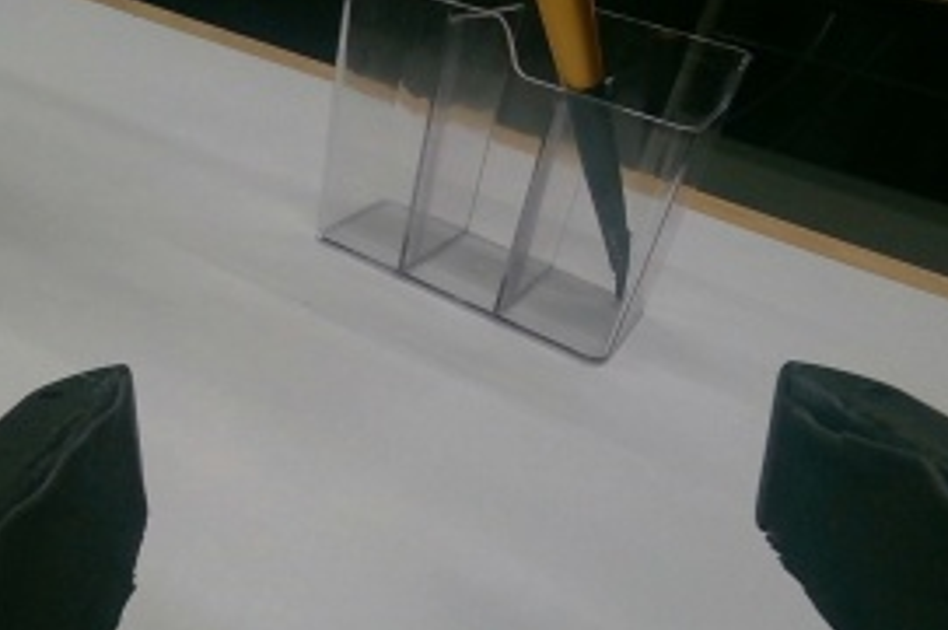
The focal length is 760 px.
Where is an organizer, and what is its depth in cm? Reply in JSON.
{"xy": [460, 204], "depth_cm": 27.1}
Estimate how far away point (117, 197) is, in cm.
31.6
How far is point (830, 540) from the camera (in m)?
0.08
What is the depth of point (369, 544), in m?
0.19
